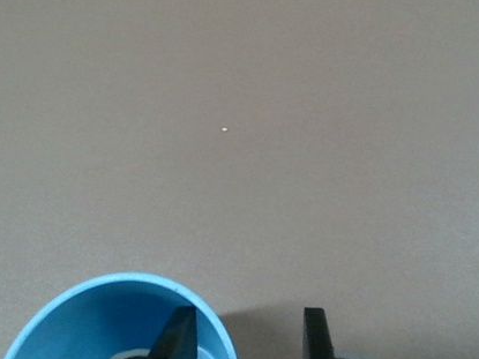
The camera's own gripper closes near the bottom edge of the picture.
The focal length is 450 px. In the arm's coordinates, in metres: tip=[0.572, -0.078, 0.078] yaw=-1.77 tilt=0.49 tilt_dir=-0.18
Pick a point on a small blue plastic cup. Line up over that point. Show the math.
Small blue plastic cup: pixel (105, 316)
Spot straight below the gripper: (260, 357)
Gap right in the picture ≈ -0.051 m
Gap up in the picture ≈ 0.012 m
Picture right, in the arm's axes = (cos(yaw), sin(yaw)) = (cos(-1.77), sin(-1.77)) = (-0.198, -0.980)
Picture up, in the arm's axes = (-sin(yaw), cos(yaw)) = (0.980, -0.198)
Move = gap right * picture right + gap up * picture up = -0.051 * (-0.198, -0.980) + 0.012 * (0.980, -0.198) = (0.022, 0.048) m
New position = tip + move = (0.572, -0.078) + (0.022, 0.048) = (0.594, -0.030) m
Distance to move = sqrt(0.022^2 + 0.048^2) = 0.053 m
Lined up before moving (within 0.02 m)? 0.053 >= 0.02, so no
